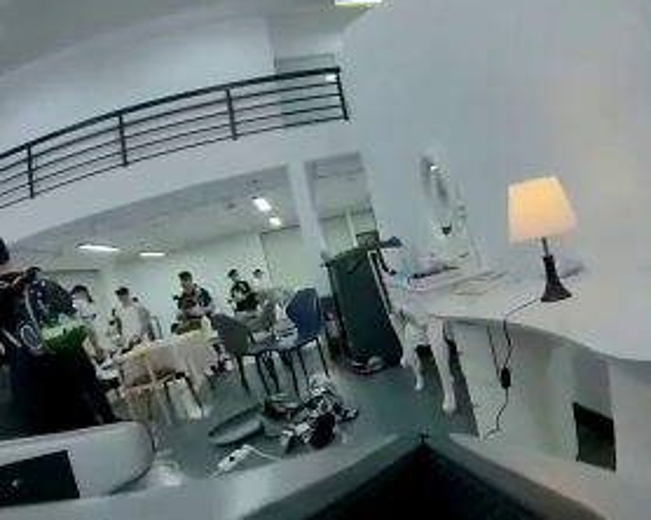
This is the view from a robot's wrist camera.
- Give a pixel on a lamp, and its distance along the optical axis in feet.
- 542,209, 3 feet
